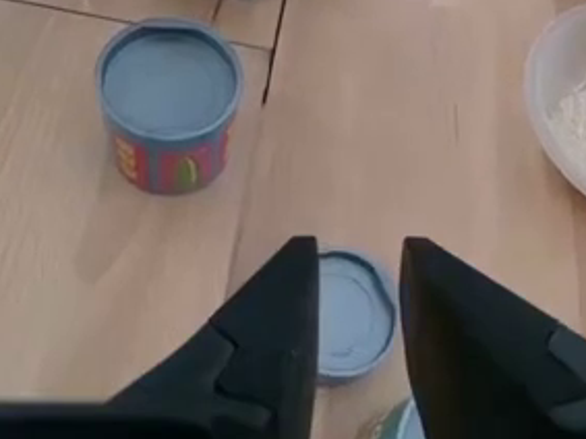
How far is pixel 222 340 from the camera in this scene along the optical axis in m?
0.069

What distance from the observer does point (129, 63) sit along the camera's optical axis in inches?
11.62

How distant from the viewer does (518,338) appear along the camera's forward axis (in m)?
0.071

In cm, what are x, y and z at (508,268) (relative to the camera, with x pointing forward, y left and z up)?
(39.4, -12.6, -2.8)

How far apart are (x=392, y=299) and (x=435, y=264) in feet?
0.838

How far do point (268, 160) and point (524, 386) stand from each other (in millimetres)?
340

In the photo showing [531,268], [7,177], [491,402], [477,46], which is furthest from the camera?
[477,46]

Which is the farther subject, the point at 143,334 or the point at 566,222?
the point at 566,222

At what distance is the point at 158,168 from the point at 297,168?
11.3cm

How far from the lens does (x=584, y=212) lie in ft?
1.369

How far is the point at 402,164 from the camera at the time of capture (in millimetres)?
410

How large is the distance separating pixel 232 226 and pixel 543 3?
0.312 meters

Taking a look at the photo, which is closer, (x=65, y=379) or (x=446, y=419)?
(x=446, y=419)

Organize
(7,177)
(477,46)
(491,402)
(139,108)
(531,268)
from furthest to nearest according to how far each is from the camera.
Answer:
(477,46), (531,268), (7,177), (139,108), (491,402)

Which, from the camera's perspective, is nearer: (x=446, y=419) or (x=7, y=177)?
(x=446, y=419)

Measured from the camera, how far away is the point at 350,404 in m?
0.348

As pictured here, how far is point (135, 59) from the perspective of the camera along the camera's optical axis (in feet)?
0.972

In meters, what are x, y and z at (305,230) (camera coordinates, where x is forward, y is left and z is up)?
(0.383, -0.007, -0.006)

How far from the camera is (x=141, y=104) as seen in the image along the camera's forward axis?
28.9 cm

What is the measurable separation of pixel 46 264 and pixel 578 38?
0.350m

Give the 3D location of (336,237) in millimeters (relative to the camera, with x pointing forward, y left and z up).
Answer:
(384, -25, -9)

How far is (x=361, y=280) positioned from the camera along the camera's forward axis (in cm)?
34.7

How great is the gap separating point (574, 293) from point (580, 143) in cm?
9.7
